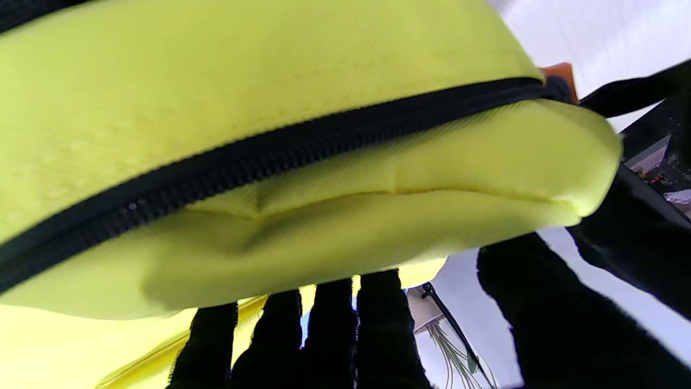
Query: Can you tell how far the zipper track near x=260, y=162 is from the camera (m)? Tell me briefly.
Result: The depth is 0.058 m.
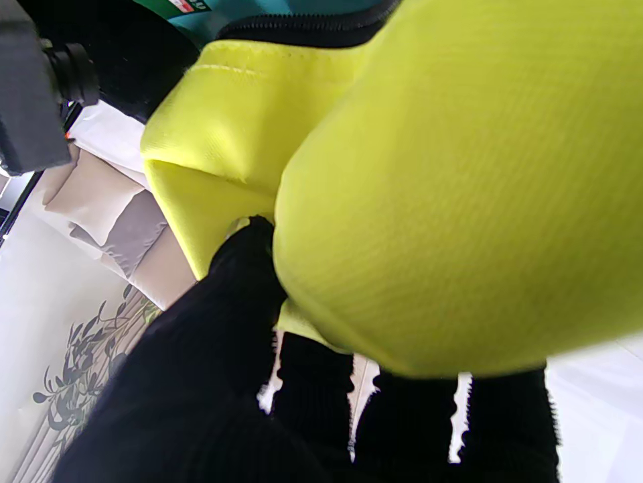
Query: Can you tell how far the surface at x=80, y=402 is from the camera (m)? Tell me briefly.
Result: The depth is 0.701 m.
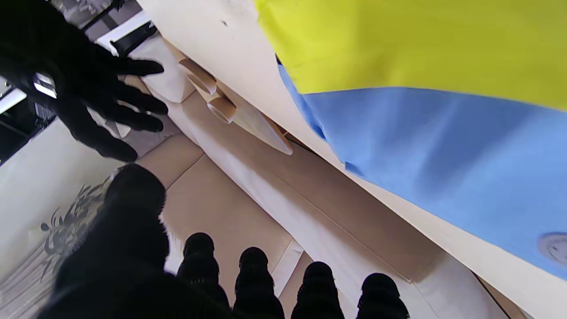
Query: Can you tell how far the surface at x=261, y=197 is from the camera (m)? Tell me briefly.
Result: The depth is 0.601 m.
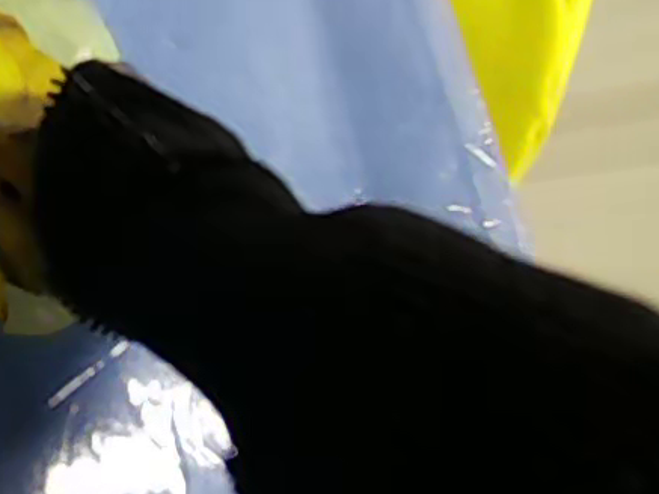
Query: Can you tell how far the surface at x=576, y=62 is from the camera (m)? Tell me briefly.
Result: The depth is 0.791 m.
